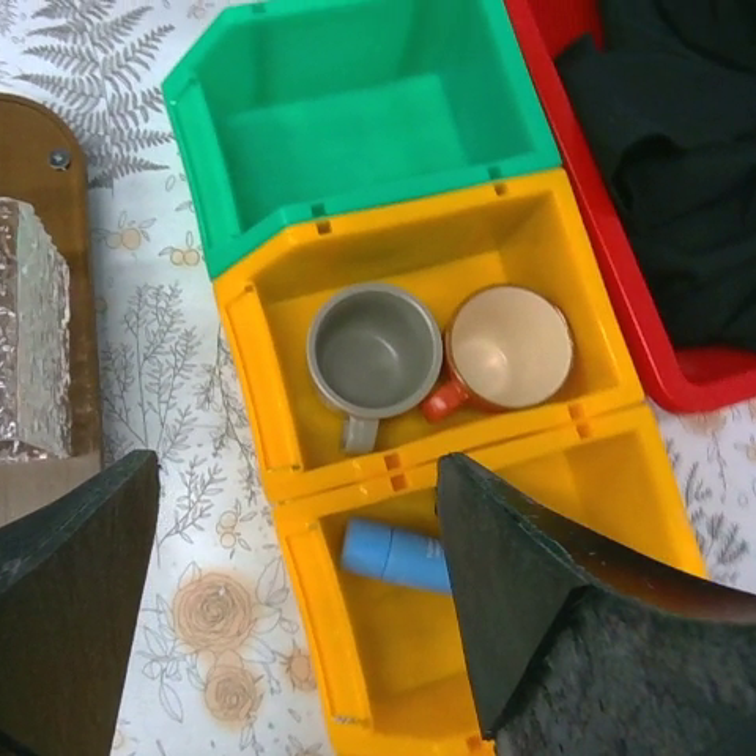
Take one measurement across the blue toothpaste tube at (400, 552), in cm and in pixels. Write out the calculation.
True size ≈ 2.7 cm
Endpoints: (393, 583), (406, 529)
Apparent size = √((406 - 393)² + (583 - 529)²) = 56 px
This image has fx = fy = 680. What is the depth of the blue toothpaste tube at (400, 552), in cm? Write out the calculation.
Depth = focal length × true size / apparent size = 680 × 2.7 / 56 = 32.8 cm
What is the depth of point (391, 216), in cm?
31.8
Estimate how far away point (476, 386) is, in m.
0.329
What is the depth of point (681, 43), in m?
0.390
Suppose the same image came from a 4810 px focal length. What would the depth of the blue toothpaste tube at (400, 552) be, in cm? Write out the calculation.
Depth = focal length × true size / apparent size = 4810 × 2.7 / 56 = 231.9 cm
